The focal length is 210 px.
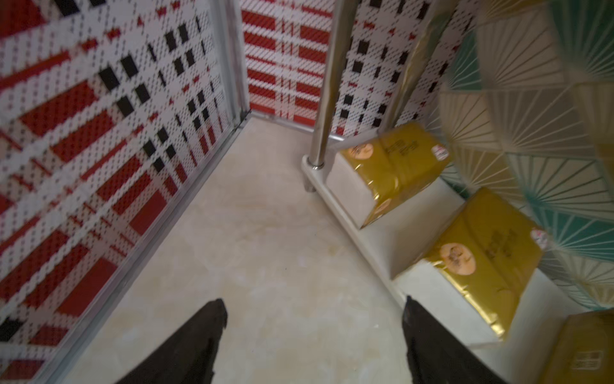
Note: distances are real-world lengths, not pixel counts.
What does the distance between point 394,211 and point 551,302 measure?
214mm

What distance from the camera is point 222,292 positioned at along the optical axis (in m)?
0.29

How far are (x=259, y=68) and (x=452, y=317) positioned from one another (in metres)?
0.51

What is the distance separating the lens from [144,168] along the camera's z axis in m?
0.33

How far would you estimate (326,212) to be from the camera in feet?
1.25

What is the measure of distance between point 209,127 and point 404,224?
422 mm

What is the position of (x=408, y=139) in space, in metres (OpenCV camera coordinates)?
(0.133, -0.064, 0.293)

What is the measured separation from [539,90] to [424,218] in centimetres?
18.3

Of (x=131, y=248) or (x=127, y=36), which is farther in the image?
(x=131, y=248)

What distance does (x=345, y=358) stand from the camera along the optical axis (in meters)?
0.27

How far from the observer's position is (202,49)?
38.1 centimetres

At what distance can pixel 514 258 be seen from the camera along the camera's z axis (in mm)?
212

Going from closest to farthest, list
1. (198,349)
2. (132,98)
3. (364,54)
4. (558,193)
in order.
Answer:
(198,349), (558,193), (132,98), (364,54)

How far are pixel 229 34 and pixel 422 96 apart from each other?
38.9 centimetres

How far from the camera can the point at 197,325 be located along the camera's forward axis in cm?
7.6

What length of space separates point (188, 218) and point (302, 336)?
0.24m

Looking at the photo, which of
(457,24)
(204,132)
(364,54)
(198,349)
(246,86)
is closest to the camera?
(198,349)

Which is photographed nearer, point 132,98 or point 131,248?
point 132,98

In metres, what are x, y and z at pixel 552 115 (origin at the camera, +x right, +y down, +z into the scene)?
(0.253, -0.073, 0.225)

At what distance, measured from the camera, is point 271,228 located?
0.35 metres

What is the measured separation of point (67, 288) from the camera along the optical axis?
266 millimetres

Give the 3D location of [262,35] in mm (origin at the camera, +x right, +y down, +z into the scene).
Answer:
(-94, -283, 421)

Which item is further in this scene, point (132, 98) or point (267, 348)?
point (132, 98)
